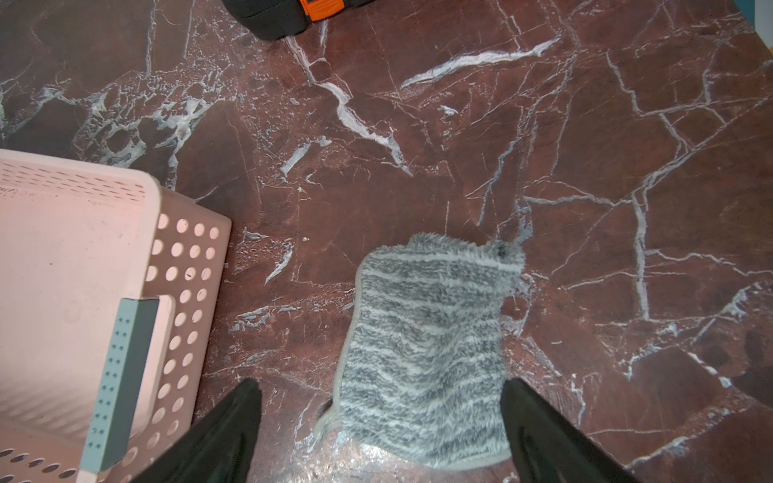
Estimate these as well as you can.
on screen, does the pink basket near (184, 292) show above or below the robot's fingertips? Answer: above
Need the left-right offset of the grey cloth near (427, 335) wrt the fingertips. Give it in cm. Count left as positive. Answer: -2.6
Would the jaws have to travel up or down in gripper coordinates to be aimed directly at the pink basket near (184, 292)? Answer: down
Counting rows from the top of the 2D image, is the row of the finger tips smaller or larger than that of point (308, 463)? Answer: smaller
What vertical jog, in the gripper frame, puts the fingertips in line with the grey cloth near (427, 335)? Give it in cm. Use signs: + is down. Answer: 2.6
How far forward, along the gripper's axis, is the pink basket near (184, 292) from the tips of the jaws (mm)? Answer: 87
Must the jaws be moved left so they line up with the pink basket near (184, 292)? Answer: yes
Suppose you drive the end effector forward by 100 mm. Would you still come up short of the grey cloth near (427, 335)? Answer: no
